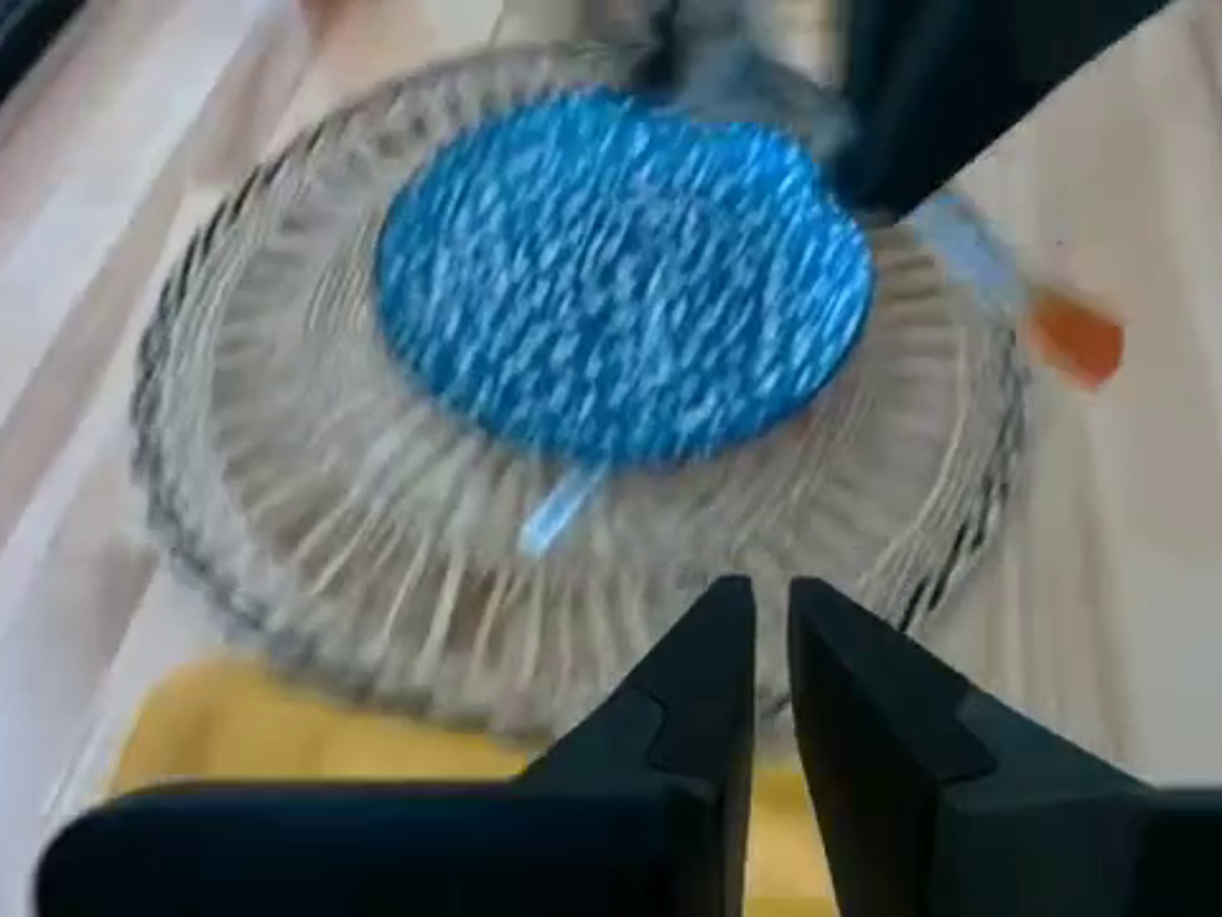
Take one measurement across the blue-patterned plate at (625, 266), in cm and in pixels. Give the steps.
Physical span ≈ 20.8 cm
Edges: (384, 228), (855, 337)
Span in the image = √((855 − 384)² + (337 − 228)²) = 483 px
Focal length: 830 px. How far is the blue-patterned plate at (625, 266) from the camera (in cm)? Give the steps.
Distance = focal length × physical span / span in the image = 830 × 20.8 / 483 = 35.7 cm
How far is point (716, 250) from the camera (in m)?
0.370
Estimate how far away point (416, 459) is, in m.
0.327
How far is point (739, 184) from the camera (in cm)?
38.8
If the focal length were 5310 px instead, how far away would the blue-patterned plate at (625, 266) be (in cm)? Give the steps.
Distance = focal length × physical span / span in the image = 5310 × 20.8 / 483 = 228.7 cm
